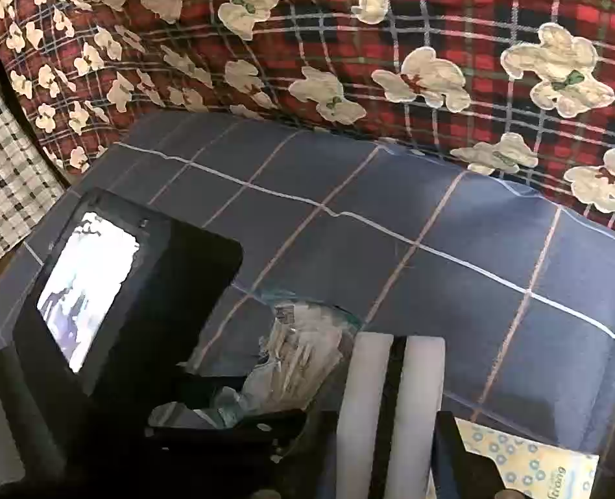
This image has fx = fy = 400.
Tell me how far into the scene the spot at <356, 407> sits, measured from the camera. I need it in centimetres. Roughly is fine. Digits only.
10
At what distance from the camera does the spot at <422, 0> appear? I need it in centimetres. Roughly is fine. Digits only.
22
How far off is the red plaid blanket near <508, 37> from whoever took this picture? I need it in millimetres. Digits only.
205
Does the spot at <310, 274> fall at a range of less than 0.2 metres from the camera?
No
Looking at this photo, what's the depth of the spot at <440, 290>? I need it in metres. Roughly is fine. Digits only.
0.26
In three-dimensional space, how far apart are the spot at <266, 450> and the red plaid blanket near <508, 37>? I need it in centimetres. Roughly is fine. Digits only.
27
